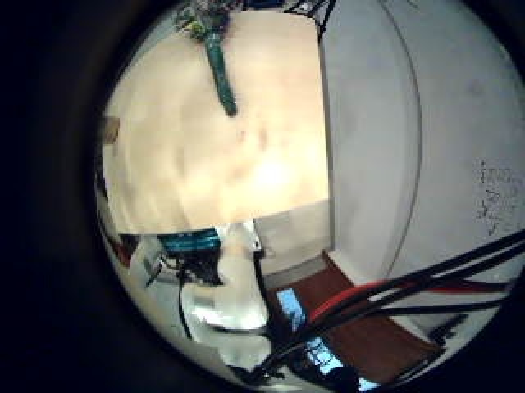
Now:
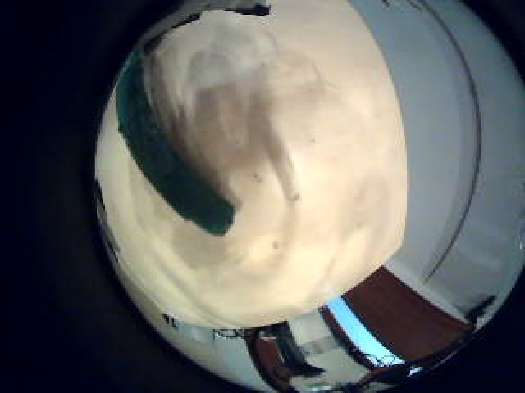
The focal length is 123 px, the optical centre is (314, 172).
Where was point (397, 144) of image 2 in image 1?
[316, 115]
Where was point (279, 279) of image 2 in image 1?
[236, 155]
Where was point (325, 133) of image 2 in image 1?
[276, 98]
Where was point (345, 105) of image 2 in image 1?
[287, 91]
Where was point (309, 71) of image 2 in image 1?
[277, 77]
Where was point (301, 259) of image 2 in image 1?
[250, 146]
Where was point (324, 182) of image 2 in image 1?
[270, 114]
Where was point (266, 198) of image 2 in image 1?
[248, 111]
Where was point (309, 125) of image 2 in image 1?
[270, 93]
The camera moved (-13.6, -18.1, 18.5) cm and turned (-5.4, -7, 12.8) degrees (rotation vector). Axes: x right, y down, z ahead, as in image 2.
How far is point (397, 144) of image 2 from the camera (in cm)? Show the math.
Same point in image 1: (316, 115)
Lens distortion: too large to triangulate
Depth ≈ 17.9 cm
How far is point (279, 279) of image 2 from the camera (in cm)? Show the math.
Same point in image 1: (236, 155)
Lens distortion: too large to triangulate
Depth ≈ 13.4 cm
